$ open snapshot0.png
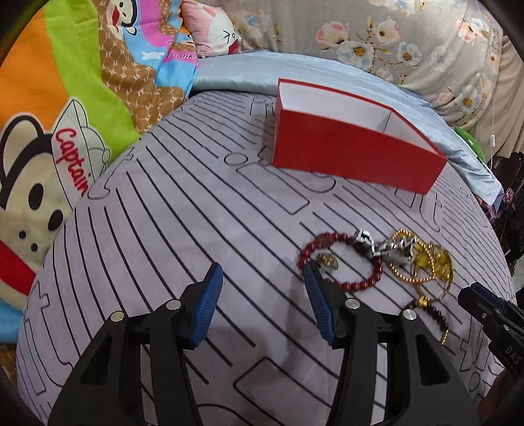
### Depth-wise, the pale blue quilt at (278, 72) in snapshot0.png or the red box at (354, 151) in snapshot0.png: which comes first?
The red box.

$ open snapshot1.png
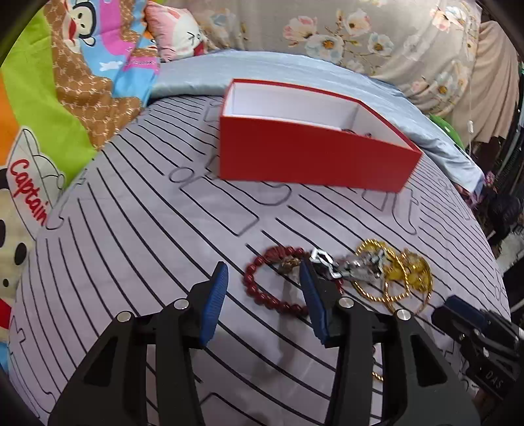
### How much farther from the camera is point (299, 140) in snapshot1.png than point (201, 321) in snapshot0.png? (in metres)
0.089m.

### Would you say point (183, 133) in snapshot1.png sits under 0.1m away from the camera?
No.

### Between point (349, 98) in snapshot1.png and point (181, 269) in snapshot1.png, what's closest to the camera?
Point (181, 269) in snapshot1.png.

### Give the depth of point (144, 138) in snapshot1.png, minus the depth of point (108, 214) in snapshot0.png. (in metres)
0.085m.

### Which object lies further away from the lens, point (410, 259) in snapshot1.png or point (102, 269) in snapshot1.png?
Point (410, 259) in snapshot1.png.

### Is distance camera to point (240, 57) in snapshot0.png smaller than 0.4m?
No.

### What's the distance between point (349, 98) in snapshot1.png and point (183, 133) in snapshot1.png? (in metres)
0.281m.

